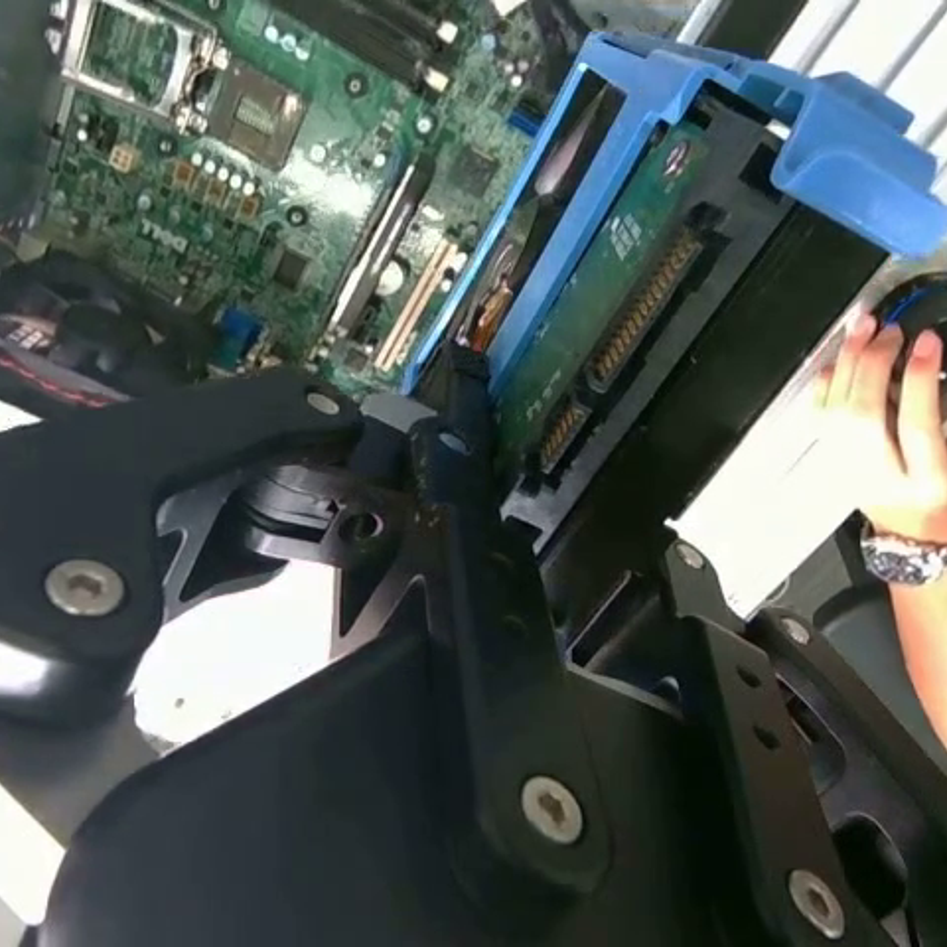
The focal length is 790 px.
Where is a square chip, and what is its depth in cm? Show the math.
Location: (259, 113)
Opposite edges: (219, 93), (294, 137)
Apparent span = sqrt((294 - 219)**2 + (137 - 93)**2) = 87 px
True span ~ 4.1 cm
Distance from the camera = focal length * true span / apparent span = 790 * 4.1 / 87 = 37.2 cm
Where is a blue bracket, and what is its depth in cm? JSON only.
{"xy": [847, 162], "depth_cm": 9.4}
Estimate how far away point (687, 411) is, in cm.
12.0
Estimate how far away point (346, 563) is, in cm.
11.0
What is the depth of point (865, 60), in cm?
39.4
